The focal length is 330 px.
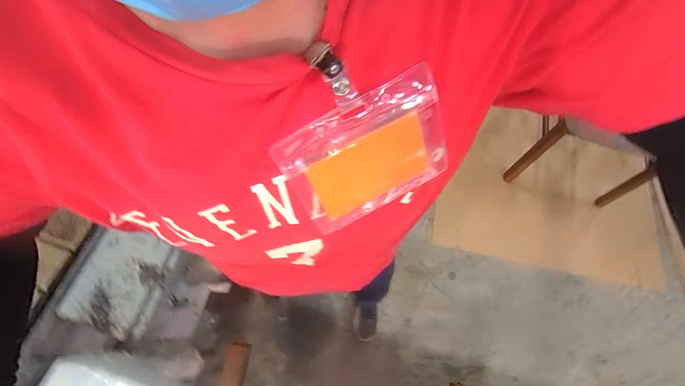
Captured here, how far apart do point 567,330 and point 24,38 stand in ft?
5.614

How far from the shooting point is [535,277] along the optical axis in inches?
56.99

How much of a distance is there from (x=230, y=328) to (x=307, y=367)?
12.95 inches

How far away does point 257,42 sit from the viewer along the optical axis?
178mm

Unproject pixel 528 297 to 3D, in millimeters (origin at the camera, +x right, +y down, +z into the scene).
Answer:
(771, 432, 1386)

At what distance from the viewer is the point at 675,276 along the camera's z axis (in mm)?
1405

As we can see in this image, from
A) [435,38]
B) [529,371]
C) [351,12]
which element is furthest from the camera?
[529,371]

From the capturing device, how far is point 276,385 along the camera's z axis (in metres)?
1.193

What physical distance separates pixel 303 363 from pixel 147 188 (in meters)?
1.248

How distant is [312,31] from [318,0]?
0.047 feet

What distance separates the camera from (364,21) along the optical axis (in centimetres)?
16.9

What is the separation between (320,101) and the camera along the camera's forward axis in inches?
7.15

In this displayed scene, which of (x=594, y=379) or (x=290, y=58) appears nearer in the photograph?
(x=290, y=58)

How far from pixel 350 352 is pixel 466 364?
43.9 centimetres

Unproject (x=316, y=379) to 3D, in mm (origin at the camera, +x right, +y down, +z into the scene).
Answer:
(-98, 693, 1243)

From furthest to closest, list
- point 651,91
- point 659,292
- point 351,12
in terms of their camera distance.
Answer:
1. point 659,292
2. point 651,91
3. point 351,12

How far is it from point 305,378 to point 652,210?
175.3 centimetres

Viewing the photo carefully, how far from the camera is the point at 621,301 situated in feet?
4.831

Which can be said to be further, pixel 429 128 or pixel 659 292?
pixel 659 292

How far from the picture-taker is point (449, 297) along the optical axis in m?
1.380

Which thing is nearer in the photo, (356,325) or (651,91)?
(651,91)

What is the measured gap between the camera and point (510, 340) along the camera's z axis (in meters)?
1.297

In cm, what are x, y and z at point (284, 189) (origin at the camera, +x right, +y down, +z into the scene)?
(-3.6, -0.2, 20.8)
